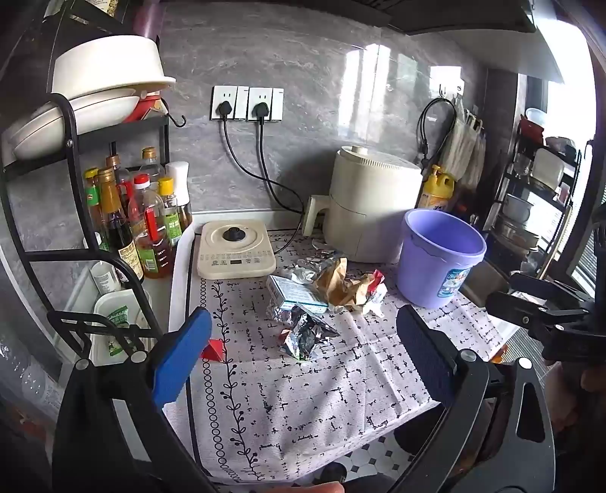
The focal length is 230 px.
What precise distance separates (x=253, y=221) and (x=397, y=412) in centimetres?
55.9

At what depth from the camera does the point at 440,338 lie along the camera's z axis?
7.8 cm

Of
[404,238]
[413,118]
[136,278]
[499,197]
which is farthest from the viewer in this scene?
[499,197]

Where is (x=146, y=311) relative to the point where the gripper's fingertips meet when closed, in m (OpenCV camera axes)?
(-0.187, 0.047, 0.096)

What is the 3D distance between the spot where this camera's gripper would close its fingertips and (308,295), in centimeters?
27.9

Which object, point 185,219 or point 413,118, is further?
point 413,118

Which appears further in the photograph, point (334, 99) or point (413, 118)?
point (413, 118)

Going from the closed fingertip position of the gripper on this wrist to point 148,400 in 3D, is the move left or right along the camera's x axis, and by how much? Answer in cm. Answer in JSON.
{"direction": "left", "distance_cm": 4.8}

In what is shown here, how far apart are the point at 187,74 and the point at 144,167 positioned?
24.4 centimetres

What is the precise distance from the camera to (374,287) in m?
0.404

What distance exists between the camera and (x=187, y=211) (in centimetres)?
52.6

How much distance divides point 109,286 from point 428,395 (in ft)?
1.998

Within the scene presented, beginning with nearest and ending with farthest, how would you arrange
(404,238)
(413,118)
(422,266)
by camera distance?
1. (422,266)
2. (404,238)
3. (413,118)

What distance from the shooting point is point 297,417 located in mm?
248

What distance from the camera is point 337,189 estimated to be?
533 millimetres

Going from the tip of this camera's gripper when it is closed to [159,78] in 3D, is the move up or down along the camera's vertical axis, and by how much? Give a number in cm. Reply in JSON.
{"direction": "up", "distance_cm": 21.8}

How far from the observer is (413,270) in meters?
0.428

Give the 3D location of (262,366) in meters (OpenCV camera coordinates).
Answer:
(-0.060, 0.186, 0.313)

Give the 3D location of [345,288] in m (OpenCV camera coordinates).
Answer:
(0.078, 0.082, 0.410)

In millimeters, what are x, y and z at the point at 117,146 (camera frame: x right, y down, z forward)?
(-468, -244, 413)

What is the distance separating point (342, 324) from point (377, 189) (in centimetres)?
28.0

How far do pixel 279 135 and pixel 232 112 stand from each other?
13.7 cm

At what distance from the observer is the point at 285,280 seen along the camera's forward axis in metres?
0.408

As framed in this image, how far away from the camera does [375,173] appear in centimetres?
44.8

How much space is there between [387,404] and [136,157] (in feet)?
2.409

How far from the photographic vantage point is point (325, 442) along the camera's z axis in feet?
0.714

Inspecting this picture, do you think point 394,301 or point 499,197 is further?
point 499,197
